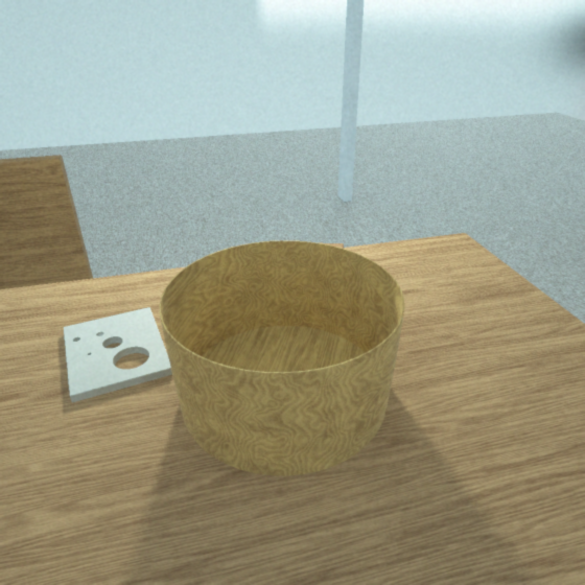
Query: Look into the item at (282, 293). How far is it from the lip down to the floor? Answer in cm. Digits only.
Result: 10.5
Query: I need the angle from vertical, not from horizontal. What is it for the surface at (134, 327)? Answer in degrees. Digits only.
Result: 90
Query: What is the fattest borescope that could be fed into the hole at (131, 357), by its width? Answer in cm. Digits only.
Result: 3.7
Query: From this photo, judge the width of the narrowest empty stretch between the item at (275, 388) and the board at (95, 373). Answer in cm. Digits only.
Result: 1.7
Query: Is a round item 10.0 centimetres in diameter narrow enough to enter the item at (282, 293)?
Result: Yes
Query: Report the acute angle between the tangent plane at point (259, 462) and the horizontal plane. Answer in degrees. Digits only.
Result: 87
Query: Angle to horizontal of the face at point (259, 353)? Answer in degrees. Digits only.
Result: 0
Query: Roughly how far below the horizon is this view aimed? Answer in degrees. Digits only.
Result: 32
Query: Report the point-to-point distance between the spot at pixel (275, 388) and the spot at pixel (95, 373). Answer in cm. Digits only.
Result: 23.7
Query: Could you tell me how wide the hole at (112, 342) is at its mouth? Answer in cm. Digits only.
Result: 2.1
